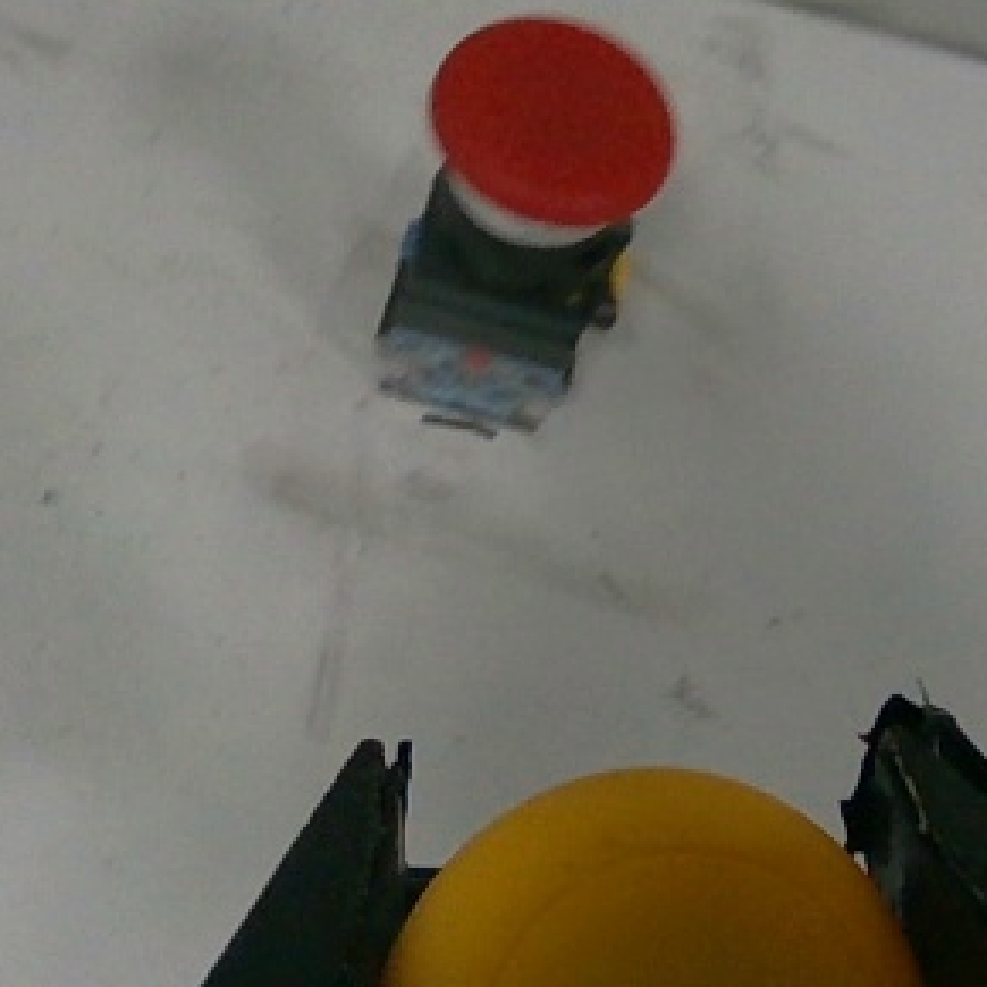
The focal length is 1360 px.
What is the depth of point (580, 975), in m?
0.081
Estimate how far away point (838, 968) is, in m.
0.083
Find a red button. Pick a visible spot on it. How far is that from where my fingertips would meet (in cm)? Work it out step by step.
Where the fingertips would meet: pixel (575, 763), depth ≈ 10.0 cm
Red button: pixel (553, 120), depth ≈ 20.3 cm
Ahead = object depth − fingertip depth = 20.3 − 10.0 = 10.3 cm
Right of the fingertips ≈ 0.5 cm
Down from the fingertips ≈ -7.3 cm
Total distance = √(ahead² + right² + down²) = √(10.3² + 0.5² + (-7.3)²) = 12.6 cm
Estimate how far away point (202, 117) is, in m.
0.282
